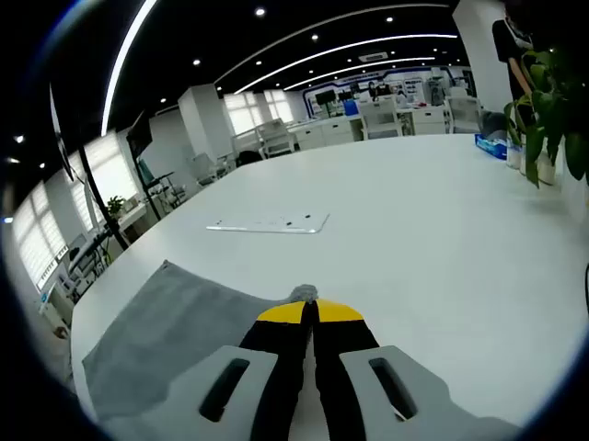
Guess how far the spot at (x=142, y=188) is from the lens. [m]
3.297
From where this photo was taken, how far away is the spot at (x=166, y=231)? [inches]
20.5
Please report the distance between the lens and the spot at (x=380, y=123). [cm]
206.0
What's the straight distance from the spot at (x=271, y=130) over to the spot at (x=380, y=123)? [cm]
154.4
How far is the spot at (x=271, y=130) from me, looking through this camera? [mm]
2665
